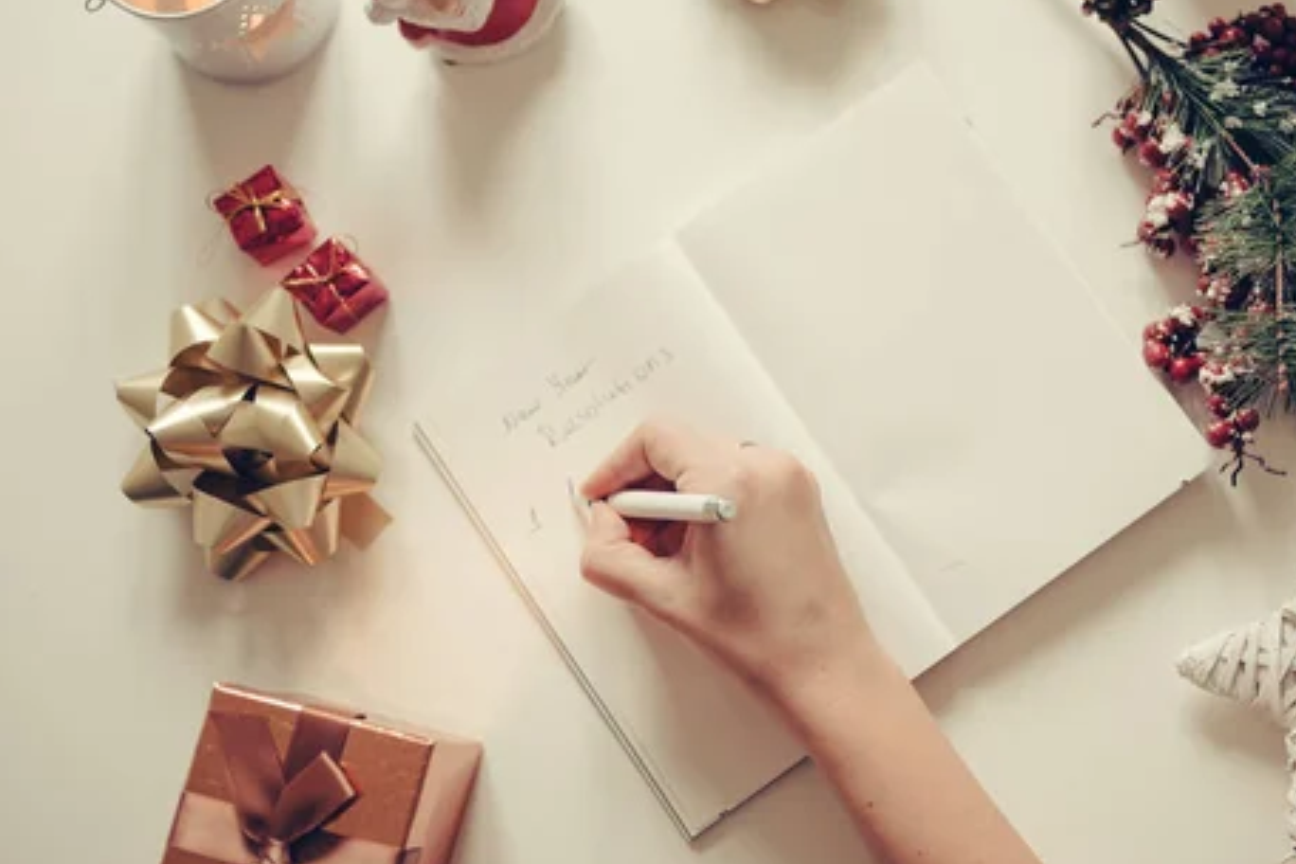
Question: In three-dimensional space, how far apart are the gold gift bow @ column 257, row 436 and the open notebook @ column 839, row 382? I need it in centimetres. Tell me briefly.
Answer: They're about 23.8 cm apart.

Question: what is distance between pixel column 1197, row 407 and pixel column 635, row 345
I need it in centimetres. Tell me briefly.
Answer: Somewhere around 24.2 cm.

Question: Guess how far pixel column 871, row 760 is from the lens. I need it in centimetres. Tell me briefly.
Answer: I'd estimate 72.3 cm.

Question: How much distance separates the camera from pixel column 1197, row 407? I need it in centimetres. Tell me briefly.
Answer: Pixel column 1197, row 407 sits about 78.6 cm away.

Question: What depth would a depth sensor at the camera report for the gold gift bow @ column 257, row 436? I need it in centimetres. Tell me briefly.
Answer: 73.8 cm, roughly.

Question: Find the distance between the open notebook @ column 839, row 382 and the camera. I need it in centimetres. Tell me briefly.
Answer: I'd say 78.5 cm.

